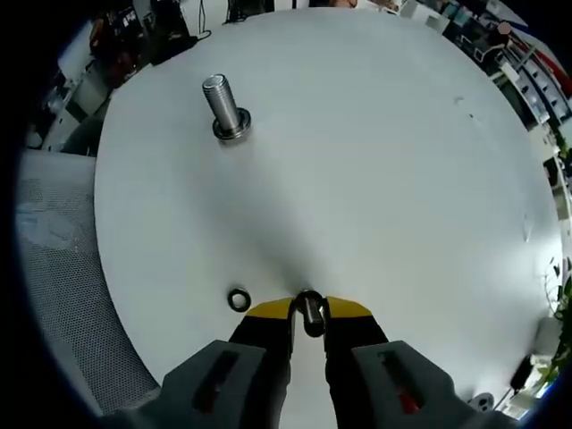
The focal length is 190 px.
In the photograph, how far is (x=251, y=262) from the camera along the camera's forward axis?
13.4cm

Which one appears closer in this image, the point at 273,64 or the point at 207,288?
the point at 207,288

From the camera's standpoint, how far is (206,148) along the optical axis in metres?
0.153

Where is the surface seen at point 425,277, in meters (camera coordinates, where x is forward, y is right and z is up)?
(0.135, 0.112, -0.055)

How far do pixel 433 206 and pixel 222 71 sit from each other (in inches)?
11.60

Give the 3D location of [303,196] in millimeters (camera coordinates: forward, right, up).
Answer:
(146, 2, 15)

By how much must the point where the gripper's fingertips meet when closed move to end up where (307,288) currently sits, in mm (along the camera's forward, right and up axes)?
(4, -6, 2)

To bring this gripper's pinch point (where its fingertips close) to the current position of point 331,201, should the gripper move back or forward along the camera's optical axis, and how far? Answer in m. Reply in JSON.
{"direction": "forward", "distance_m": 0.018}

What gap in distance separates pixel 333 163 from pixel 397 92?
0.153 metres

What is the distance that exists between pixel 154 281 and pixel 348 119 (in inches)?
9.45

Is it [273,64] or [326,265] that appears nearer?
[326,265]

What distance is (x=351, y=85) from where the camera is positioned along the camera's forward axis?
0.585ft

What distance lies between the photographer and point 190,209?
0.460ft

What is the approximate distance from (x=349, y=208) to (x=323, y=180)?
3.1cm

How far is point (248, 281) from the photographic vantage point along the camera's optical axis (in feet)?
0.429

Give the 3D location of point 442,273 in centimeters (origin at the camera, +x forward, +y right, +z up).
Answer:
(13.6, 13.6, -5.6)

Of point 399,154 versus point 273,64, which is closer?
point 399,154

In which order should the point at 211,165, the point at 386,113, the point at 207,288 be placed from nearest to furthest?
the point at 207,288
the point at 211,165
the point at 386,113

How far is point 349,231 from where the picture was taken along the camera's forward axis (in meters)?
0.142

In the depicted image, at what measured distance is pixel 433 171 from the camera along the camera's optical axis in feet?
0.520

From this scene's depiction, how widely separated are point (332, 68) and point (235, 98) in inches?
5.07

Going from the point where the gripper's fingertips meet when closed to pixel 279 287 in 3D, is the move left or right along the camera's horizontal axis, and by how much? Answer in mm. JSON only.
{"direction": "left", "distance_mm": 27}

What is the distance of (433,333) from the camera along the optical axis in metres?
0.123

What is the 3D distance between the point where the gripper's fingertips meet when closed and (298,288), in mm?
13

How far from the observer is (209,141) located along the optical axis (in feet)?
0.508

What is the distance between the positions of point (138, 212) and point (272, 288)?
0.153 metres

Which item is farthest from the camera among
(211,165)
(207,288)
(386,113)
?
(386,113)
